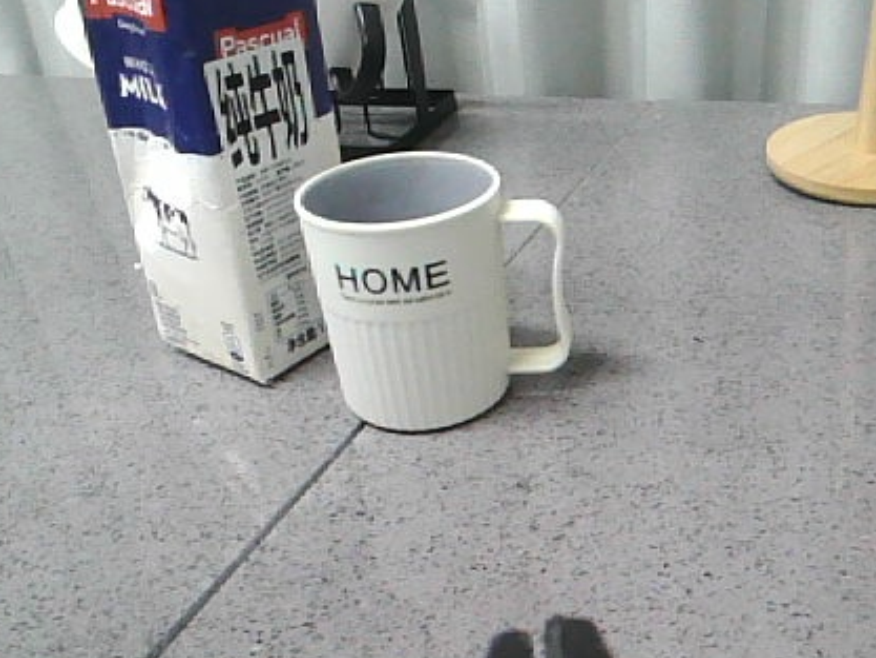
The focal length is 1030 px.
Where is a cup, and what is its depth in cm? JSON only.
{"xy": [402, 228], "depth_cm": 37.2}
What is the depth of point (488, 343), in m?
0.42
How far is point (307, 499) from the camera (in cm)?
40.1
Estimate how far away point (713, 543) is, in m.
0.36
